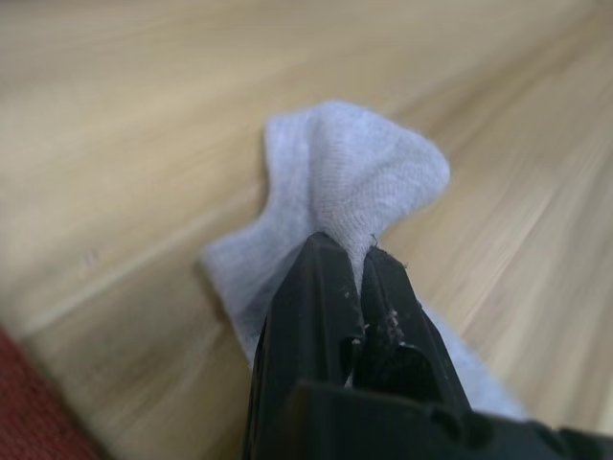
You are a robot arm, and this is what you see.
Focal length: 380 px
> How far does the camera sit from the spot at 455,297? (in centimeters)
About 12.8 centimeters
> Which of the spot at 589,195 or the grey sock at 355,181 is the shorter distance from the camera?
The grey sock at 355,181
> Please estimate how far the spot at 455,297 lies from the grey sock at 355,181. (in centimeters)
About 5.8 centimeters
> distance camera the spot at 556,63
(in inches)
About 8.7 inches
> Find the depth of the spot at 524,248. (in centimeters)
About 14.4 centimeters
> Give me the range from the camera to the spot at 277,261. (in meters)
About 0.098 meters
